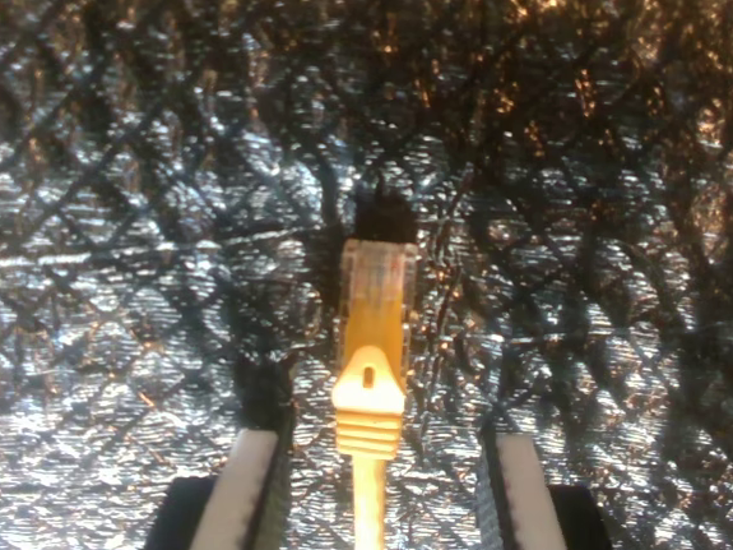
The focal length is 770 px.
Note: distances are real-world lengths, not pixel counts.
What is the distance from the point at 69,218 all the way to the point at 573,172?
2.98 inches

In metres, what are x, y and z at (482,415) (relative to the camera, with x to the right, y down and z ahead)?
(0.021, 0.026, 0.142)

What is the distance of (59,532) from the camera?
15.0 centimetres

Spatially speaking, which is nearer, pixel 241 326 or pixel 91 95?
pixel 91 95

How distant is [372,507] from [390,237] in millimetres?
51

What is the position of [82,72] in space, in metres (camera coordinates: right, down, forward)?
(-0.038, -0.027, 0.106)

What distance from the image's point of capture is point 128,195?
0.116 metres

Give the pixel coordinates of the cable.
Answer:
(375, 347)

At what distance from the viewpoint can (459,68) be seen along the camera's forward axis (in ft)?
0.357

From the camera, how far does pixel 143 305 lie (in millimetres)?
126

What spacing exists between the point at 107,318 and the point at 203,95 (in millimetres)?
41

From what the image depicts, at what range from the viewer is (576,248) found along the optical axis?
0.409 feet

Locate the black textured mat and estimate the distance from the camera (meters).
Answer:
(128, 231), 0.119 meters

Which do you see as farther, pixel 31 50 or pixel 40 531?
pixel 40 531

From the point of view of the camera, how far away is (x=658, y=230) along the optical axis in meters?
0.124

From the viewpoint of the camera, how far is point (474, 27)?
0.348 ft

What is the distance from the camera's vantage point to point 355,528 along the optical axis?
15.5 cm

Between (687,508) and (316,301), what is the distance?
9.0 centimetres

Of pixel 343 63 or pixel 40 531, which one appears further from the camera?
pixel 40 531
